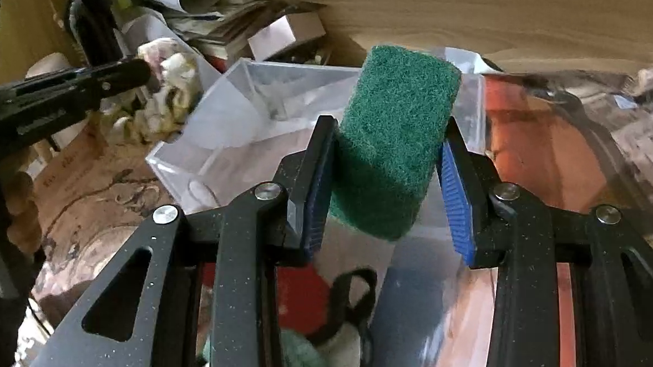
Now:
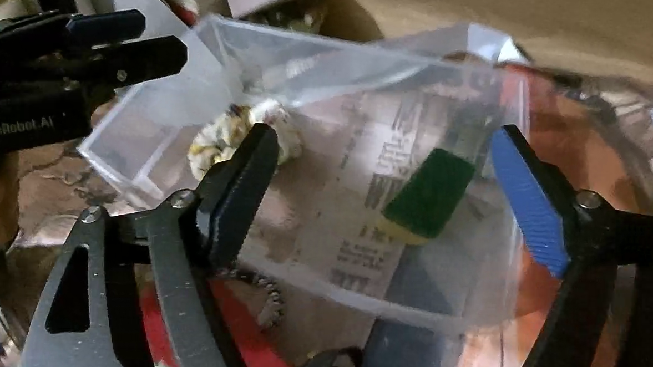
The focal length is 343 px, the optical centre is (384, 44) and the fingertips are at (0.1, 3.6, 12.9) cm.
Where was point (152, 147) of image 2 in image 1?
[199, 165]
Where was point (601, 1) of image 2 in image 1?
[550, 11]
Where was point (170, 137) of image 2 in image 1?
[212, 157]
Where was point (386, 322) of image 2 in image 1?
[396, 269]
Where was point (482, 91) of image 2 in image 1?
[463, 99]
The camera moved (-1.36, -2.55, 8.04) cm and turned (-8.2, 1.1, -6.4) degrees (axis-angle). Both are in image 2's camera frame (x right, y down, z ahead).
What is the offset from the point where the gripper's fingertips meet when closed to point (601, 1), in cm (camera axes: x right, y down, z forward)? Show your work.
Match in image 1: (550, 11)
Lens distortion: too large to triangulate
Depth: about 25.1 cm
Right of the camera: about 18.7 cm
Down from the camera: about -3.7 cm
Offset = (right, down, depth) - fingertips = (18.7, -3.7, 25.1) - (0.1, 3.6, 12.9) = (18.6, -7.3, 12.2) cm
Is that point where the fingertips would close? no
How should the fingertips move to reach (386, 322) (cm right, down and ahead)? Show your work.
Match in image 1: (396, 269)
Lens distortion: too large to triangulate
Depth: about 14.5 cm
Right of the camera: about 0.1 cm
Down from the camera: about 15.6 cm
Offset = (right, down, depth) - fingertips = (0.1, 15.6, 14.5) - (0.1, 3.6, 12.9) = (0.0, 12.0, 1.6) cm
Is that point where the fingertips would close? no
